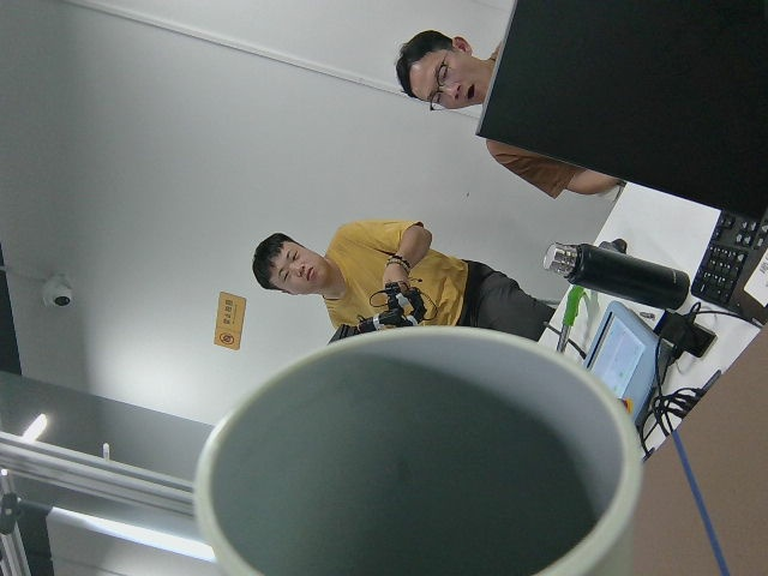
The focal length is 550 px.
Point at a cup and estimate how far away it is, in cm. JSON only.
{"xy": [425, 450], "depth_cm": 14.3}
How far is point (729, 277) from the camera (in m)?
0.778
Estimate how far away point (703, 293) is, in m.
0.836
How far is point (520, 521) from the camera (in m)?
0.136
